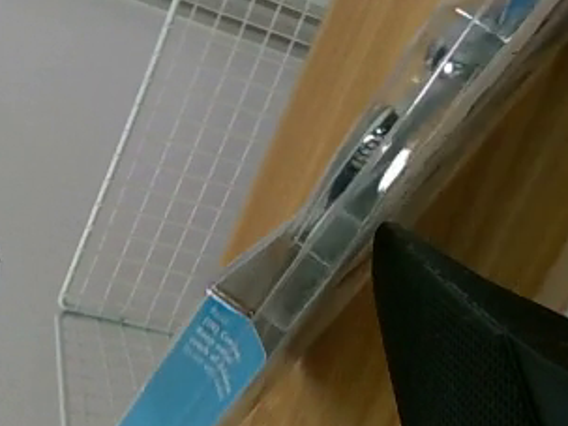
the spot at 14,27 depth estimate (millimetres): 450
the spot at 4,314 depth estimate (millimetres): 404
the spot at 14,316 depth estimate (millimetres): 405
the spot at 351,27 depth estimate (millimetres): 317
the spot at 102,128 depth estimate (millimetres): 463
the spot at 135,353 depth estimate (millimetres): 364
